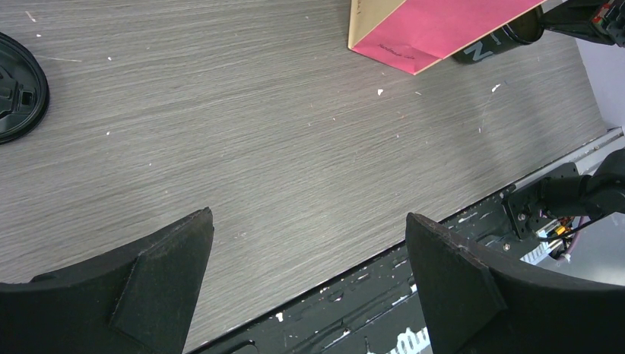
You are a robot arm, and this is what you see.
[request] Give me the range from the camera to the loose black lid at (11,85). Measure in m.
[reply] Approximately 0.266 meters.
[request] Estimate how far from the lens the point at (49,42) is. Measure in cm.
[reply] Depth: 29.3 centimeters.
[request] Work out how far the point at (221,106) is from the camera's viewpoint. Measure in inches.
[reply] Maybe 13.7 inches.
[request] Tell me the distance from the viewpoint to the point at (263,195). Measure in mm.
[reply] Close to 353 millimeters.
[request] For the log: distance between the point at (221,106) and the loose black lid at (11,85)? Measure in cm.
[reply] Best guess: 17.0 centimeters.
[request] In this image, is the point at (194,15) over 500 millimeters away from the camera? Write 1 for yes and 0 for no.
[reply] 0
